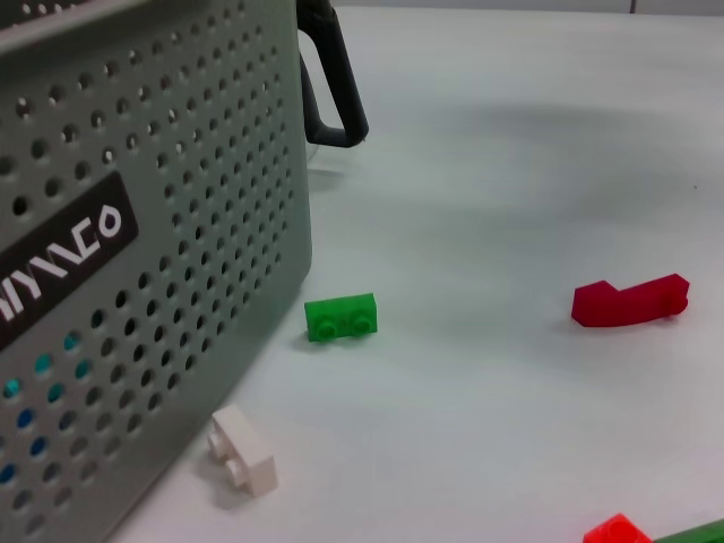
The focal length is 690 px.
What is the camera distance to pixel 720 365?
27.9cm

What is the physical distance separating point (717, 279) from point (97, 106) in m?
0.284

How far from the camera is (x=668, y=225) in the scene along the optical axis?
14.66 inches

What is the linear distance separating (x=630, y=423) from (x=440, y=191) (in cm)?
20.5

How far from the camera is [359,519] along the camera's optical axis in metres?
0.230

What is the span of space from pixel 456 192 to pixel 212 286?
21.5 centimetres

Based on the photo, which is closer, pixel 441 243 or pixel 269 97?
pixel 269 97

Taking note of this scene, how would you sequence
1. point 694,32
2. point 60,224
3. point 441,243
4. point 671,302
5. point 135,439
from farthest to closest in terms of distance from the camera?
1. point 694,32
2. point 441,243
3. point 671,302
4. point 135,439
5. point 60,224

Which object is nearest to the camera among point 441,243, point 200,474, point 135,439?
point 135,439

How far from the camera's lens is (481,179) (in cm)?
43.4

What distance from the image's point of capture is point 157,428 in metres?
0.229

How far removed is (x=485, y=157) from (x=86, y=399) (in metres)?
0.332

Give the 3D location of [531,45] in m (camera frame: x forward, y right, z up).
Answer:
(0.665, 0.169, 0.221)

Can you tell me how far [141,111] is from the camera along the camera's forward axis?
197 millimetres

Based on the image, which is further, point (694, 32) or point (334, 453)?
point (694, 32)

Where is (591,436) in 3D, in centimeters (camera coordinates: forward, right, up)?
(25.3, 8.6, -5.8)

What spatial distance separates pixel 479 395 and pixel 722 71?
444mm

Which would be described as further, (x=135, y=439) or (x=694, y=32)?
(x=694, y=32)

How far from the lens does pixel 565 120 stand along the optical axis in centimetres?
50.6

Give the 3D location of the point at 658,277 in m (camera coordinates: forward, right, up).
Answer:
(0.334, 0.146, -0.001)

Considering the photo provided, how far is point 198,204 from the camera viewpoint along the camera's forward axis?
0.231 meters

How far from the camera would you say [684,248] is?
35.3 centimetres

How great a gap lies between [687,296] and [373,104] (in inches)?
12.41
